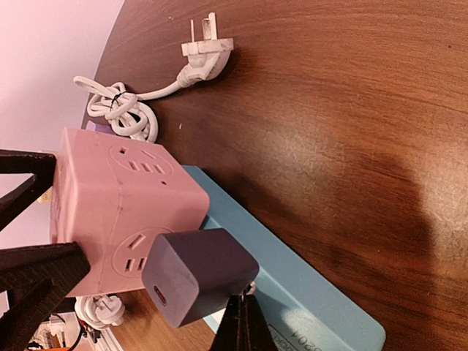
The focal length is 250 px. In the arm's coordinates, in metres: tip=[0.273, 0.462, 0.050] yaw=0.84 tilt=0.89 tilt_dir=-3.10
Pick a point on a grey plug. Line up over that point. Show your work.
Grey plug: at (197, 281)
Spot straight below the gripper: (241, 306)
Offset right in the image ≈ 0.007 m, ignoring height (the point only appears left of the landing spot because of the viewpoint)
Offset up in the image ≈ 0.018 m
Image right, in the arm's axes = (cos(yaw), sin(yaw)) = (cos(0.84), sin(0.84)) = (0.667, 0.745)
Image up, in the arm's axes = (-sin(yaw), cos(yaw)) = (-0.745, 0.667)
Move = offset right · image right + offset up · image up = 0.007 · (0.667, 0.745) + 0.018 · (-0.745, 0.667) = (-0.009, 0.017) m
Target = tip + move = (0.273, 0.462) + (-0.009, 0.017) = (0.264, 0.479) m
Distance to move = √((-0.009)² + 0.017²) = 0.019 m
Lined up before moving (within 0.02 m)? 0.019 < 0.02, so yes
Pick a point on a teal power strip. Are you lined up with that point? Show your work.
Teal power strip: at (292, 292)
Spot straight below the gripper: (241, 306)
Offset right in the image ≈ 0.019 m
Offset up in the image ≈ 0.007 m
Image right, in the arm's axes = (cos(yaw), sin(yaw)) = (cos(0.84), sin(0.84)) = (0.667, 0.745)
Image up, in the arm's axes = (-sin(yaw), cos(yaw)) = (-0.745, 0.667)
Move = offset right · image right + offset up · image up = 0.019 · (0.667, 0.745) + 0.007 · (-0.745, 0.667) = (0.007, 0.019) m
Target = tip + move = (0.273, 0.462) + (0.007, 0.019) = (0.280, 0.481) m
Distance to move = √(0.007² + 0.019²) = 0.02025 m
Lined up (within 0.02 m)? 0.02025 ≥ 0.02, so no
